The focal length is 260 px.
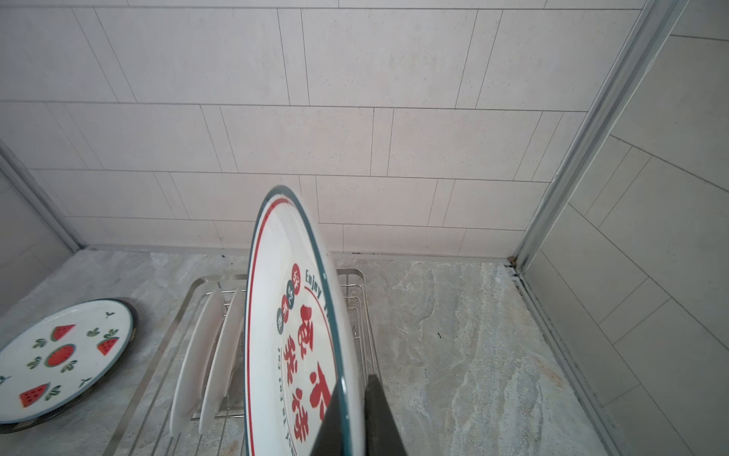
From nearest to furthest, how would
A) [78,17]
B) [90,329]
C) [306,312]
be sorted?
[306,312]
[78,17]
[90,329]

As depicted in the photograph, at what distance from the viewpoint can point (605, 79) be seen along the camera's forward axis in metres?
0.438

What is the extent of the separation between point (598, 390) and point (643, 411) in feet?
0.235

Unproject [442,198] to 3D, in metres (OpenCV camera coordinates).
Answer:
(0.213, -0.101, 0.594)

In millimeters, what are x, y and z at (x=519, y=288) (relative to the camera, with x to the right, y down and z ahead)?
(401, 96, 608)

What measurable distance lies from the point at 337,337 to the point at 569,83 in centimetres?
60.5

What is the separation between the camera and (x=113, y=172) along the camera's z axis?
0.586 meters

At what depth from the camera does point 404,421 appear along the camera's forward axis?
1.301 feet

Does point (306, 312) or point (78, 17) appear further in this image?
point (78, 17)

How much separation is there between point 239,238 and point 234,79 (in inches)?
14.10

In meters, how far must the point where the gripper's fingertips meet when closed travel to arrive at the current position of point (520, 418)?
0.456

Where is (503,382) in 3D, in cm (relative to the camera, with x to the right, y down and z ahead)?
(26.3, 22.0, 44.0)

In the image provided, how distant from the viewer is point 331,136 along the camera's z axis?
1.705 ft

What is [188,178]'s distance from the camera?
588 millimetres

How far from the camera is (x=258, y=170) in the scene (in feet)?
1.875

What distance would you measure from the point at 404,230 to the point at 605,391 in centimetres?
46.6

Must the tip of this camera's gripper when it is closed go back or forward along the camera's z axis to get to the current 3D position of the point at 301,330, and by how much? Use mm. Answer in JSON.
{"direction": "forward", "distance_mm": 56}

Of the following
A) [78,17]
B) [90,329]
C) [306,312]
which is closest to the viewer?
[306,312]

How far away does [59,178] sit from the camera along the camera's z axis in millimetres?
598

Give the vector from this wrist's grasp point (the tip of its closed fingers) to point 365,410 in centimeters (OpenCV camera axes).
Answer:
(0.5, -0.5, -1.9)

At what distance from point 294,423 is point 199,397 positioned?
0.752ft

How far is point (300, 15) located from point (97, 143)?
1.643 feet

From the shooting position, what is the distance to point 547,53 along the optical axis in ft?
1.381

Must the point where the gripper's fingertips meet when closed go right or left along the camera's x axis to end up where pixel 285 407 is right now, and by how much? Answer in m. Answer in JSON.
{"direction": "left", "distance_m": 0.041}

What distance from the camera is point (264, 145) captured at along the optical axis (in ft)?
1.757

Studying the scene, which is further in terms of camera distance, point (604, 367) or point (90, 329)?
point (90, 329)

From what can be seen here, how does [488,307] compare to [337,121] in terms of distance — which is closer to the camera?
[337,121]
